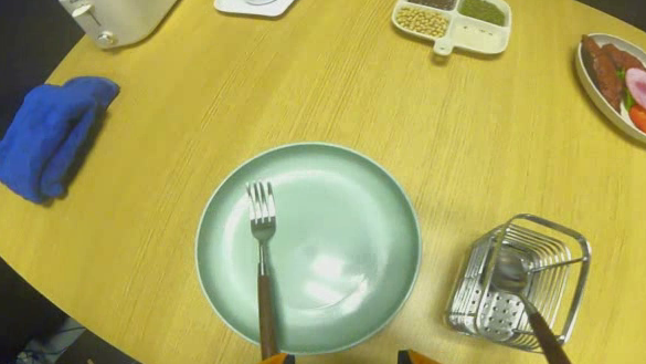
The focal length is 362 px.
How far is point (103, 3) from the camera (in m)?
0.327
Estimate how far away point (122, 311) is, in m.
0.324
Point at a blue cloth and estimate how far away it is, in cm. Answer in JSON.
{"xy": [53, 133], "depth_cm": 30.5}
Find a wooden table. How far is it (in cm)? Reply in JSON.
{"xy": [353, 92], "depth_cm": 38.7}
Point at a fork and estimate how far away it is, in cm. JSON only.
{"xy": [263, 269], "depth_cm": 31.7}
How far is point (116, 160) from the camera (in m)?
0.379
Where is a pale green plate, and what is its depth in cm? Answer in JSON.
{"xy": [343, 180], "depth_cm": 34.4}
